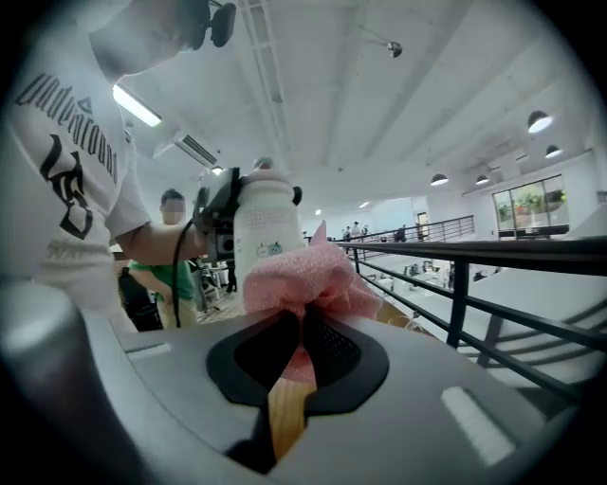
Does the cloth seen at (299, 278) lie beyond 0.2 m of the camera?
Nope.
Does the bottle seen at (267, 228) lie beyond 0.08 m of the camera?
Yep.
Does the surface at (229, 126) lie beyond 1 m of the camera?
Yep.
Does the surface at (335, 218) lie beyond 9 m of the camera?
Nope.
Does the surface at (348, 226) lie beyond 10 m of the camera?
Nope.
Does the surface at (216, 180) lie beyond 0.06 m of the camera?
Yep.
